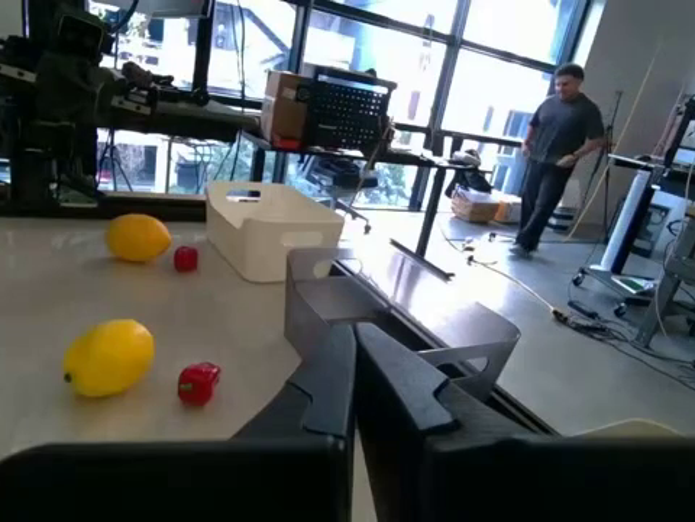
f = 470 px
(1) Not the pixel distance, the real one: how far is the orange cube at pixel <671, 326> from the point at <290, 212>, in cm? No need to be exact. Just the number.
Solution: not in view
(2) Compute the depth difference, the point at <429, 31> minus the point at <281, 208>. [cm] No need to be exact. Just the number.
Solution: 336
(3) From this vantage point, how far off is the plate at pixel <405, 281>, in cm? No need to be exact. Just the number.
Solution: not in view
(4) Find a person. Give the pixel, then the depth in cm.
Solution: <562, 145>, 382 centimeters
